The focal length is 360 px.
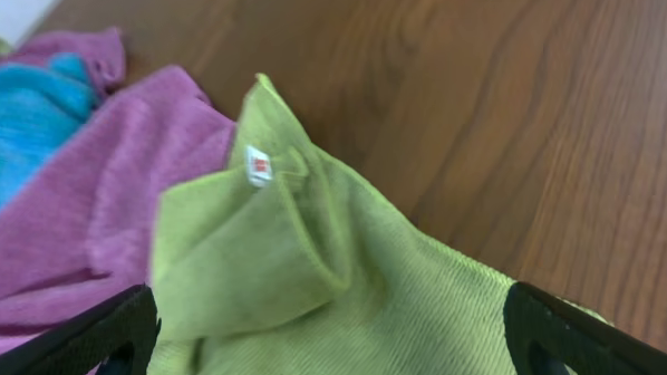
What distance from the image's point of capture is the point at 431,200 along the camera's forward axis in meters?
0.20

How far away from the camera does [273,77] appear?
0.27 m

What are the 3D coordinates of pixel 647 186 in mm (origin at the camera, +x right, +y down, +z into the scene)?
(143, 0, 166)

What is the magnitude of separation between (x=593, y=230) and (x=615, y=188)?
0.94 inches

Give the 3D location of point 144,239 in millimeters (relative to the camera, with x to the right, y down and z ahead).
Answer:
(-108, 30, 205)

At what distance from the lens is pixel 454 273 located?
0.17 meters

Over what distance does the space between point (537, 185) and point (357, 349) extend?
0.390 ft

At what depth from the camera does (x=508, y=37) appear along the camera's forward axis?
0.22 m

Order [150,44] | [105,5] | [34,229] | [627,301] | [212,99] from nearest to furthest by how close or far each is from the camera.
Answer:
[627,301], [34,229], [212,99], [150,44], [105,5]

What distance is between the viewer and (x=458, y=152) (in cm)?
20.1

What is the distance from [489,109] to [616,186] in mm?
72

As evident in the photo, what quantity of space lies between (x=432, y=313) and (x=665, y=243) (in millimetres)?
102

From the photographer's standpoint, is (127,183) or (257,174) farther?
(127,183)

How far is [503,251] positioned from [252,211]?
4.81 inches

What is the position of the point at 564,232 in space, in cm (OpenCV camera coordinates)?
(10.7, 2.1, 16.9)

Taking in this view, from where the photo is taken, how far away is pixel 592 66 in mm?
197

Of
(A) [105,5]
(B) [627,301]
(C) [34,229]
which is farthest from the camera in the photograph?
(A) [105,5]

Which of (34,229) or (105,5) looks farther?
(105,5)

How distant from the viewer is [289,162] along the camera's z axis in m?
0.22

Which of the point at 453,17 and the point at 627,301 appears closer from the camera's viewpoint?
the point at 627,301

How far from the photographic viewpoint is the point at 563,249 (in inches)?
6.55

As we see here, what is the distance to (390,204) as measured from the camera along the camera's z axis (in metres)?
0.20

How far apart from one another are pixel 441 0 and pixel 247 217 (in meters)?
0.20
